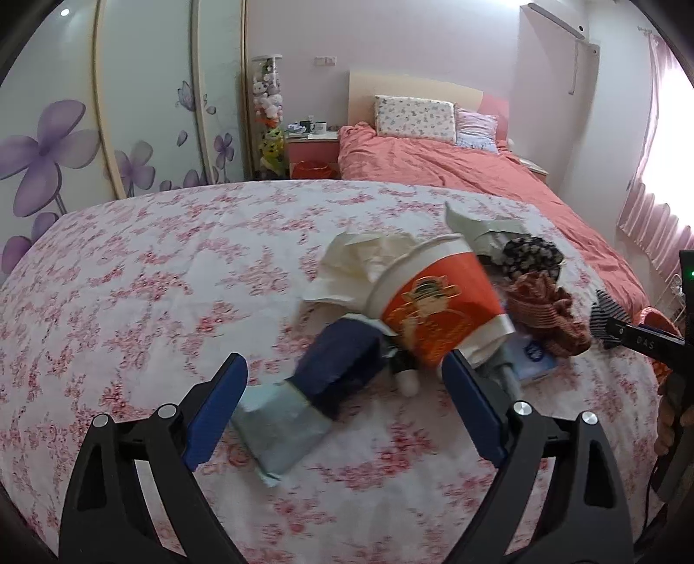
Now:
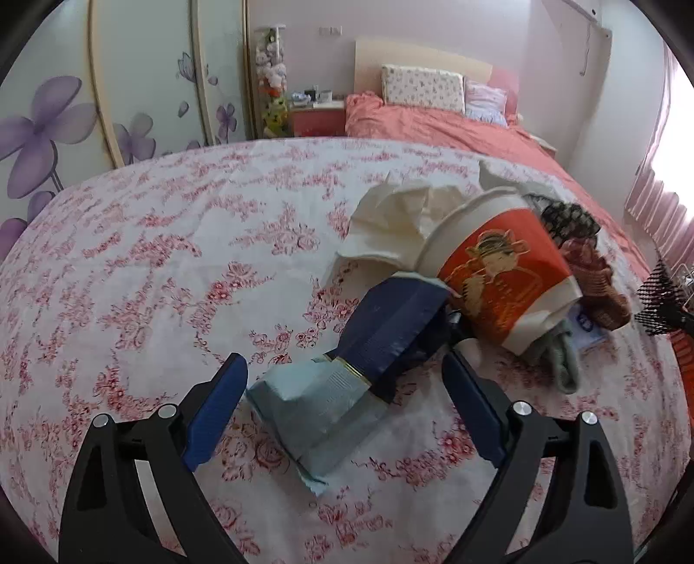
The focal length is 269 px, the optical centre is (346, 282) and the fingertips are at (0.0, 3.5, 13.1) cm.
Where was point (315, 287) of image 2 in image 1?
[283, 324]
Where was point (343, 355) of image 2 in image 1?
[293, 381]
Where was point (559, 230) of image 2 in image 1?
[519, 264]
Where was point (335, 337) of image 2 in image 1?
[295, 366]
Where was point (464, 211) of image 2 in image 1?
[405, 260]
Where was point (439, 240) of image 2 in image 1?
[382, 286]
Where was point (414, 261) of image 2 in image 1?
[363, 304]
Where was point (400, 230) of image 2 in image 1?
[358, 275]
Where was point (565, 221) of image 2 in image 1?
[525, 255]
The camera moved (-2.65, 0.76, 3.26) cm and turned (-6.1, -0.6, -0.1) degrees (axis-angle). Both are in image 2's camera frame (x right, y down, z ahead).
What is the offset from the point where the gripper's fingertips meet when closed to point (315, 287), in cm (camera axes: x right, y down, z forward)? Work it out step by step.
In image 1: (283, 324)
Lens distortion: too large to triangulate
Estimated depth: about 17.3 cm
Right of the camera = (x - centre x) * depth / focal length = (315 - 346) * 17.3 / 269 = -2.0 cm
Down from the camera = (y - centre y) * depth / focal length = (287 - 282) * 17.3 / 269 = 0.3 cm
From the fingertips = (right, down, depth) - fingertips = (-2.0, 0.3, 17.3) - (0.0, 3.5, 13.1) = (-2.0, -3.2, 4.2) cm
Between the fingers? no
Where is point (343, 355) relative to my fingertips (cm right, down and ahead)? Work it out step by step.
In image 1: (293, 381)
Lens distortion: too large to triangulate
Estimated depth: about 10.7 cm
Right of the camera = (x - centre x) * depth / focal length = (343 - 346) * 10.7 / 269 = -0.1 cm
Down from the camera = (y - centre y) * depth / focal length = (355 - 282) * 10.7 / 269 = 2.9 cm
From the fingertips = (right, down, depth) - fingertips = (-0.1, 2.9, 10.7) - (0.0, 3.5, 13.1) = (-0.1, -0.6, -2.4) cm
Between the fingers? maybe
